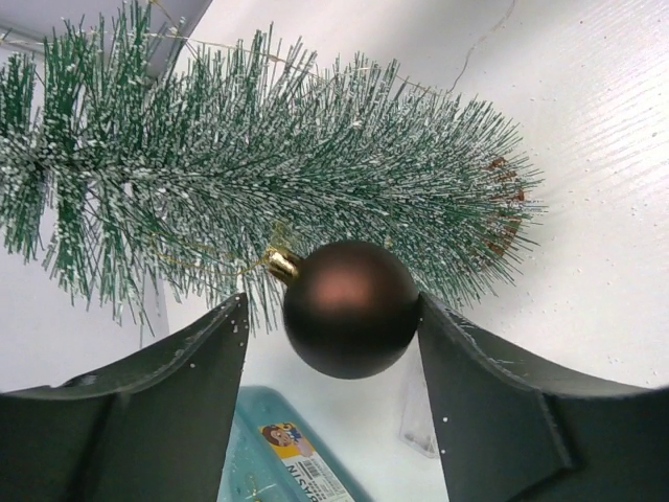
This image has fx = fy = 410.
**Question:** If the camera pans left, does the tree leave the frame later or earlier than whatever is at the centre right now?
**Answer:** Later.

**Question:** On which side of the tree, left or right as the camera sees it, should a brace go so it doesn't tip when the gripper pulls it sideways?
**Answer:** Right.

